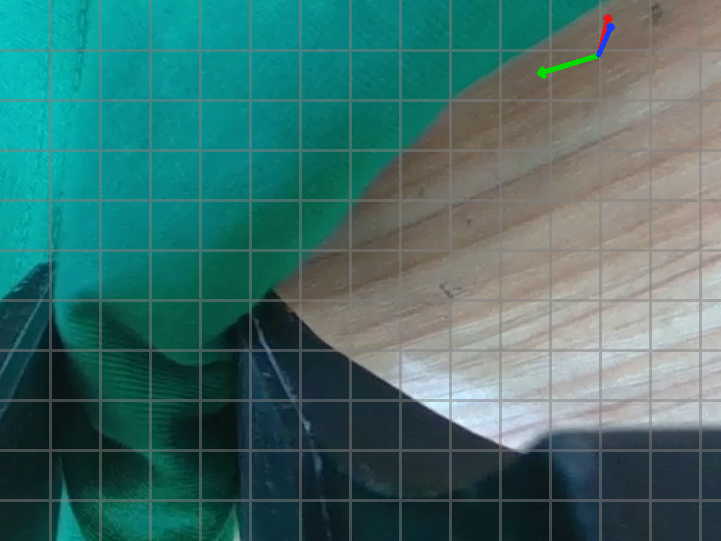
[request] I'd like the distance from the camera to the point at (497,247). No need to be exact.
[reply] ~129 millimeters.
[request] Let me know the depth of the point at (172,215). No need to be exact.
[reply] ~121 millimeters.
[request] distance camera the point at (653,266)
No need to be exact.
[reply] ~121 millimeters.
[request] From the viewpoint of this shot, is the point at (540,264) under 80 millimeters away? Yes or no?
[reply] No.
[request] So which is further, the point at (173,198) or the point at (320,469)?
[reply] The point at (173,198).
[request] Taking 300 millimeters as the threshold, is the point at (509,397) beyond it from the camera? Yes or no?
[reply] No.
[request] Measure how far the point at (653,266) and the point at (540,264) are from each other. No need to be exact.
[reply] ~13 millimeters.
